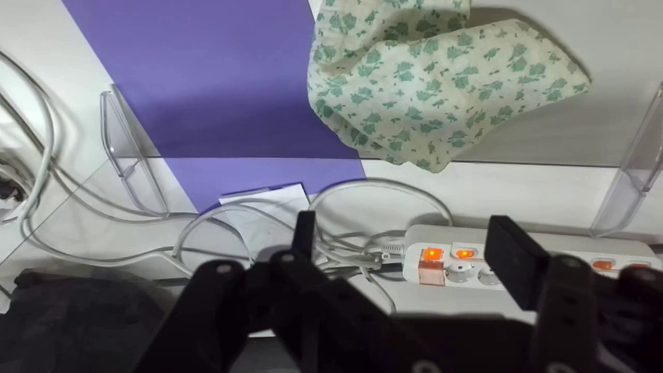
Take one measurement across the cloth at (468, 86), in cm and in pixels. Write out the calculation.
Real size ≈ 28.2 cm
Endpoints: (307, 86), (590, 86)
Size in pixels = 590 − 307 = 283 px
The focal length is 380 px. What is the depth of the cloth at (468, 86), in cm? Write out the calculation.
Depth = focal length × real size / size in pixels = 380 × 28.2 / 283 = 37.9 cm
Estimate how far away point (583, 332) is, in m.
0.083
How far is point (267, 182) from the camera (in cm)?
51.5
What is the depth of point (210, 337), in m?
0.086
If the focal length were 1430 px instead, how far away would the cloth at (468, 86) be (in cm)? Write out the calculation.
Depth = focal length × real size / size in pixels = 1430 × 28.2 / 283 = 142.5 cm
